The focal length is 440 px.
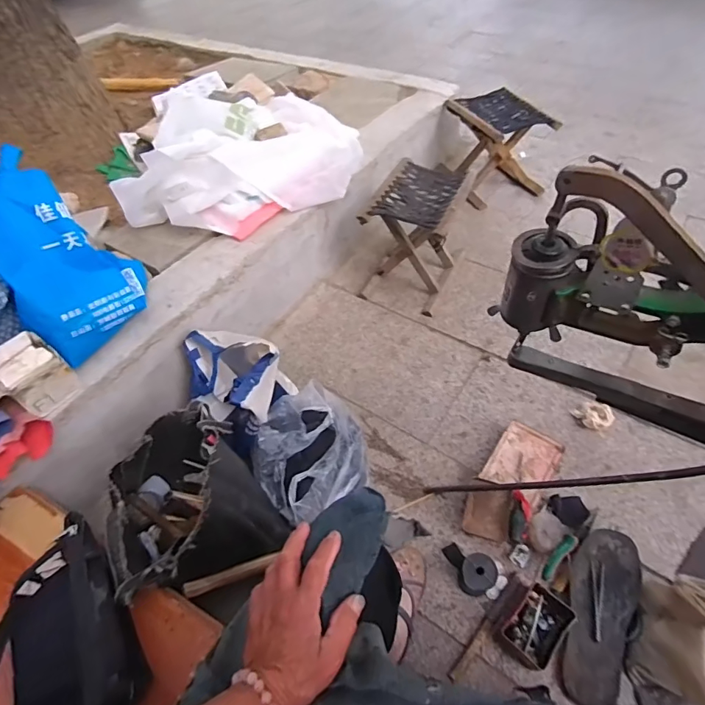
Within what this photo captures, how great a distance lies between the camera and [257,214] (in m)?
1.130

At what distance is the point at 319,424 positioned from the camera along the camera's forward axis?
0.925m

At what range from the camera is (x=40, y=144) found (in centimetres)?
135.4

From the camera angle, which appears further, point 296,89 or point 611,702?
point 296,89

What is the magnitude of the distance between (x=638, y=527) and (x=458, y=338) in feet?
1.849

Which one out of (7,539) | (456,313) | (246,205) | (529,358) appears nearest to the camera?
(529,358)

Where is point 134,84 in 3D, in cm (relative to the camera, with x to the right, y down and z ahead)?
(-94.6, -116.0, 191.9)

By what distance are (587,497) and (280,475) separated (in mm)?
624

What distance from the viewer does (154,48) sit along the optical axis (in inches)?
89.21

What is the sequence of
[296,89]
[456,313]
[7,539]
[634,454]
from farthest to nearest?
1. [296,89]
2. [456,313]
3. [634,454]
4. [7,539]

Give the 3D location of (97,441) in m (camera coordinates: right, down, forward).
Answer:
(-0.529, 0.184, 0.918)

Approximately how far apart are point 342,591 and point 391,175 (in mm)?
1061

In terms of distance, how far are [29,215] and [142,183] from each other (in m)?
0.308

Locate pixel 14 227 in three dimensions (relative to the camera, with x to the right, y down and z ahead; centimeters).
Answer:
(-58.0, -21.4, 75.8)

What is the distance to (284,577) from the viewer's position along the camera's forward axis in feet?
1.402

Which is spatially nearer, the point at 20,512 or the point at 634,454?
the point at 20,512

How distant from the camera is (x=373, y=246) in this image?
1392mm

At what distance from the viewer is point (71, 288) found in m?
0.816

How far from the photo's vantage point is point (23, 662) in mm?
612

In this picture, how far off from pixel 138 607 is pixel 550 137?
190.7 cm

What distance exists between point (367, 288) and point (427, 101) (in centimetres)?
76.7

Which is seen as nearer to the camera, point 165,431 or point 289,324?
point 165,431

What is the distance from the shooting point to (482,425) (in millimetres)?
1011
